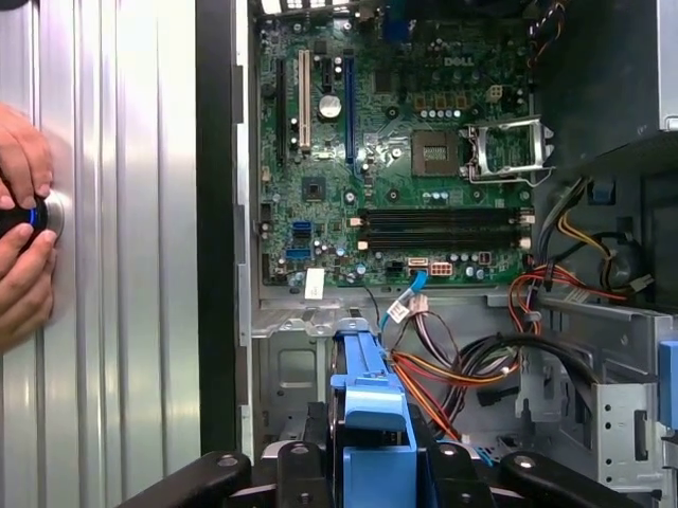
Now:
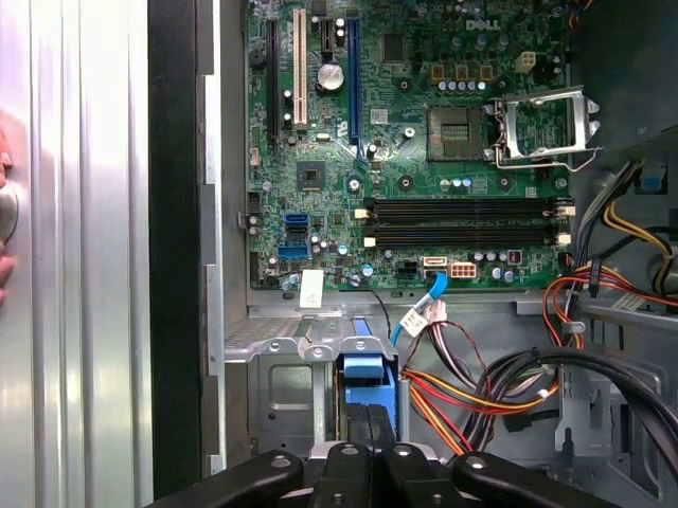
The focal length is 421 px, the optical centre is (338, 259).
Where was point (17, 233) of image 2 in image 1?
[63, 236]
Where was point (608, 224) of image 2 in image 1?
[561, 231]
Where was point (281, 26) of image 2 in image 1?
[288, 63]
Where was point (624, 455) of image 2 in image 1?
[578, 425]
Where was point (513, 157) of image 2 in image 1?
[483, 173]
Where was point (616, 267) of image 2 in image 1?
[571, 266]
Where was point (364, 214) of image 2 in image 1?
[358, 222]
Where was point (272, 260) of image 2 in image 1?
[281, 261]
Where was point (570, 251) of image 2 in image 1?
[531, 253]
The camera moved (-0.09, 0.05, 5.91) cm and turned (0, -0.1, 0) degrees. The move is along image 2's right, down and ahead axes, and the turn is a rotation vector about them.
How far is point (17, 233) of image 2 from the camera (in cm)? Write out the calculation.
In image 1: (63, 236)
Lens distortion: small
Corrected for the turn = (63, 236) rotated by (0, 0.1, 0) degrees = (64, 236)
Disparity in x = 64 - 17 = 47 px
Pixels from centre = 64 - 338 = -274 px
Depth = (focal length · move right - pixels from centre · move ahead) / disparity = (421 · (-0.09) - (-274) · 5.91) / 47 = (-37.89 - (-1619.34)) / 47 = 1581.45 / 47 = 33.6 cm
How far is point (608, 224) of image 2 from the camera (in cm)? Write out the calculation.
In image 1: (561, 231)
Lens distortion: small
Corrected for the turn = (561, 231) rotated by (0, 0.1, 0) degrees = (562, 231)
Disparity in x = 562 - 608 = -46 px
Pixels from centre = 562 - 338 = 224 px
Depth = (focal length · move right - pixels from centre · move ahead) / disparity = (421 · (-0.09) - 224 · 5.91) / (-46) = (-37.89 - 1323.84) / (-46) = -1361.73 / (-46) = 29.6 cm
